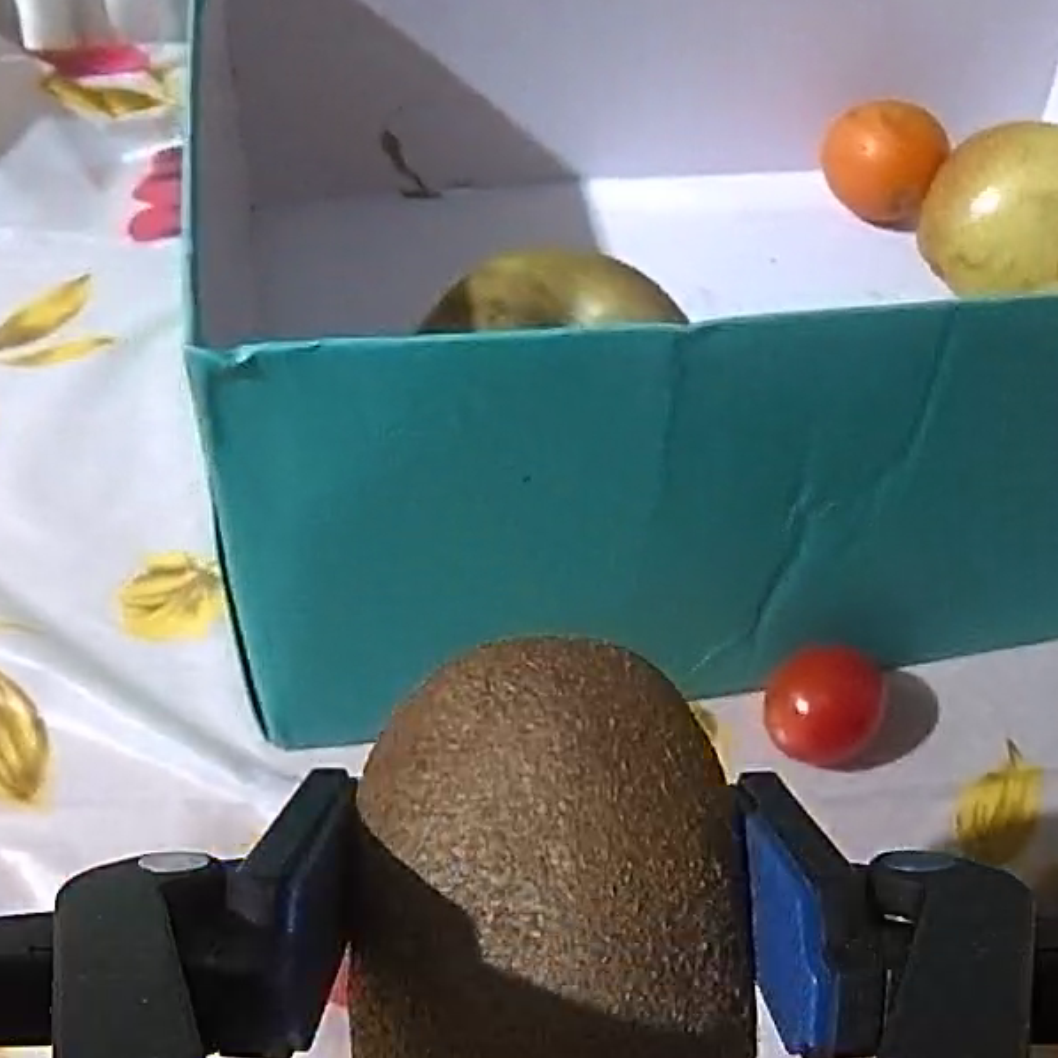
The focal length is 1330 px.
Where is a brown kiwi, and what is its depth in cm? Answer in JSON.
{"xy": [548, 996], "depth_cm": 11.4}
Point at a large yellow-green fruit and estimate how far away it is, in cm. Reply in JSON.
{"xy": [1030, 204], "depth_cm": 35.4}
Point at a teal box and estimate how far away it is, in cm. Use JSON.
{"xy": [429, 77], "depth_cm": 39.1}
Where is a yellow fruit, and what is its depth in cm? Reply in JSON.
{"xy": [529, 284], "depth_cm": 29.4}
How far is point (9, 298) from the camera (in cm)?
37.9
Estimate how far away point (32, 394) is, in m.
0.35
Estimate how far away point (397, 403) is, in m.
0.21
